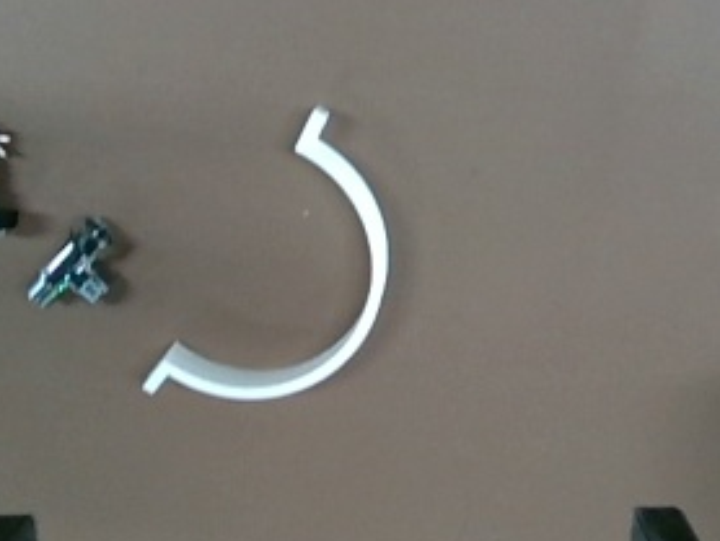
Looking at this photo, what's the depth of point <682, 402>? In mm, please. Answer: ~597 millimeters
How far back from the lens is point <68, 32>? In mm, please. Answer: ~571 millimeters
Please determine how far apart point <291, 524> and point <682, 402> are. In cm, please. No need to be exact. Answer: ~25 centimeters
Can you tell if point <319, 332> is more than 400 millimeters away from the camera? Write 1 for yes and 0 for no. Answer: 1
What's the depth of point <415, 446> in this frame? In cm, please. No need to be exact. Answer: ~62 centimeters
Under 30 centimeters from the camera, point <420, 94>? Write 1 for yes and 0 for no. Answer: 0
